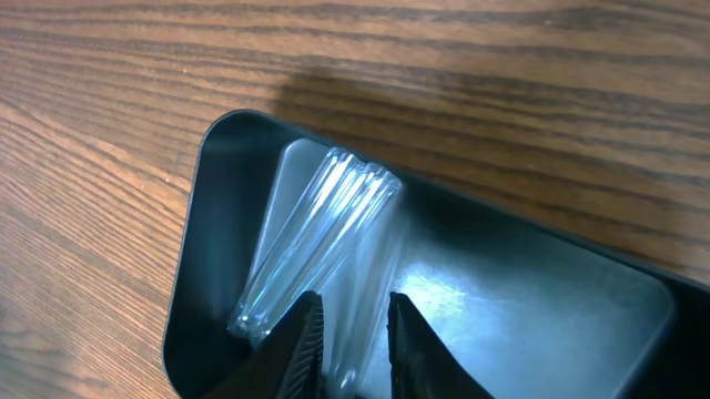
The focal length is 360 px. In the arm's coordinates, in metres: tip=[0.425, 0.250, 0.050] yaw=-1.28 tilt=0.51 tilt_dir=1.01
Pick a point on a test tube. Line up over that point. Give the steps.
Test tube: pixel (366, 278)
Going straight down, the gripper lands at: (404, 258)
Gap right in the picture ~ -0.017 m
Gap up in the picture ~ -0.012 m
Picture right, in the arm's axes = (cos(yaw), sin(yaw)) = (cos(-1.28), sin(-1.28)) = (0.287, -0.958)
Picture up, in the arm's axes = (-sin(yaw), cos(yaw)) = (0.958, 0.287)
Move = gap right * picture right + gap up * picture up = -0.017 * (0.287, -0.958) + (-0.012) * (0.958, 0.287) = (-0.016, 0.013) m
Goal = tip + move = (0.425, 0.250) + (-0.016, 0.013) = (0.409, 0.263) m
Distance to move = sqrt((-0.016)**2 + 0.013**2) = 0.021 m
Lined up before moving (within 0.02 m)? 0.021 >= 0.02, so no
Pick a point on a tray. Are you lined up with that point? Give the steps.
Tray: pixel (194, 278)
Going straight down, the gripper lands at: (404, 258)
Gap right in the picture ~ -0.085 m
Gap up in the picture ~ -0.011 m
Picture right, in the arm's axes = (cos(yaw), sin(yaw)) = (cos(-1.28), sin(-1.28)) = (0.287, -0.958)
Picture up, in the arm's axes = (-sin(yaw), cos(yaw)) = (0.958, 0.287)
Move = gap right * picture right + gap up * picture up = -0.085 * (0.287, -0.958) + (-0.011) * (0.958, 0.287) = (-0.035, 0.078) m
Goal = tip + move = (0.425, 0.250) + (-0.035, 0.078) = (0.390, 0.328) m
Distance to move = sqrt((-0.035)**2 + 0.078**2) = 0.085 m
Lined up (within 0.02 m)? 0.085 >= 0.02, so no
